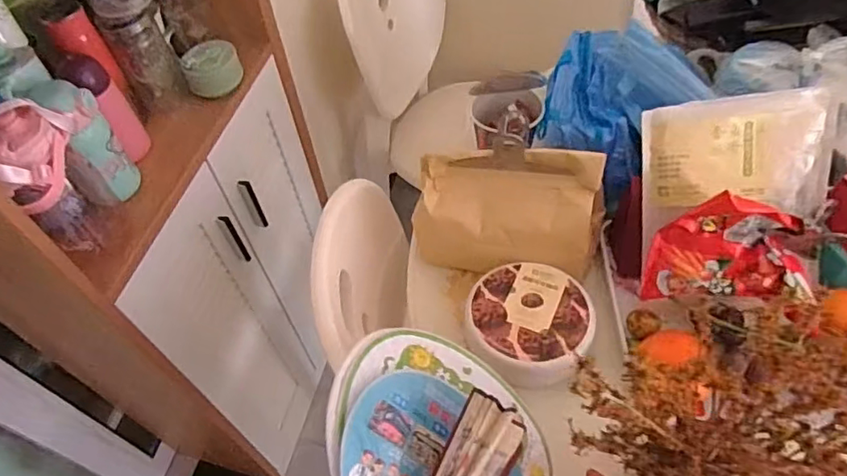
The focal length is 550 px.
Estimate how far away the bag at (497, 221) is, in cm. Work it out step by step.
Opposite edges: (414, 213), (603, 213)
Actual size ≈ 23.0 cm
Size in pixels = 603 - 414 = 189 px
Depth = focal length × actual size / size in pixels = 550 × 23.0 / 189 = 66.9 cm
